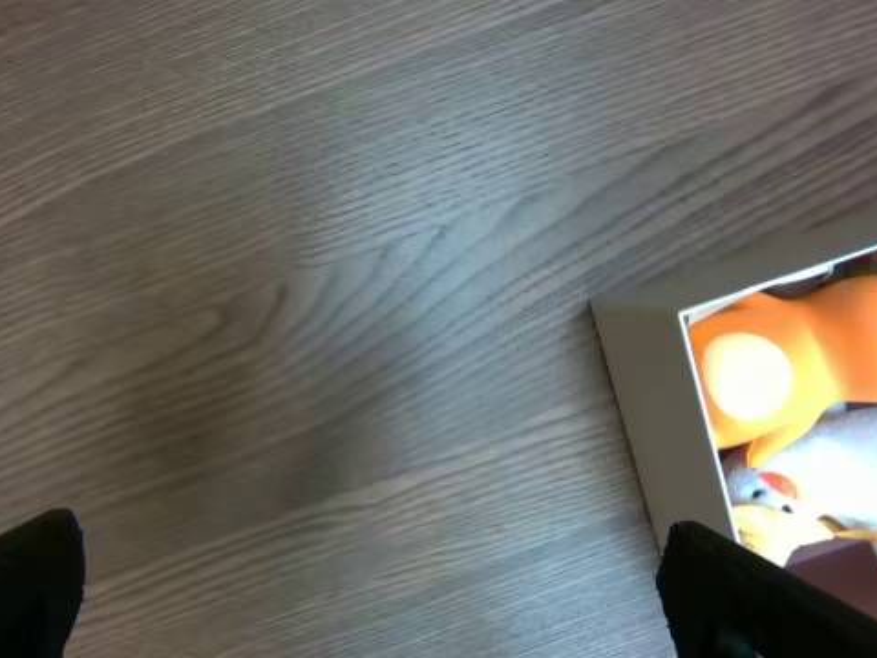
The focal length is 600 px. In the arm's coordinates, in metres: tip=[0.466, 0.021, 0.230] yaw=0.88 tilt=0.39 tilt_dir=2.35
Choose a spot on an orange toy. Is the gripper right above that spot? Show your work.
Orange toy: at (850, 344)
Spot straight below the gripper: (355, 363)
Offset right in the picture ≈ 0.220 m
Offset up in the picture ≈ 0.017 m
Picture right, in the arm's axes = (cos(yaw), sin(yaw)) = (cos(0.88), sin(0.88)) = (0.637, 0.771)
Picture up, in the arm's axes = (-sin(yaw), cos(yaw)) = (-0.771, 0.637)
Move = offset right · picture right + offset up · picture up = 0.220 · (0.637, 0.771) + 0.017 · (-0.771, 0.637) = (0.127, 0.180) m
Goal = tip + move = (0.466, 0.021) + (0.127, 0.180) = (0.593, 0.201) m
Length of the move = √(0.127² + 0.180²) = 0.220 m
Lined up (within 0.02 m)? 0.220 ≥ 0.02, so no
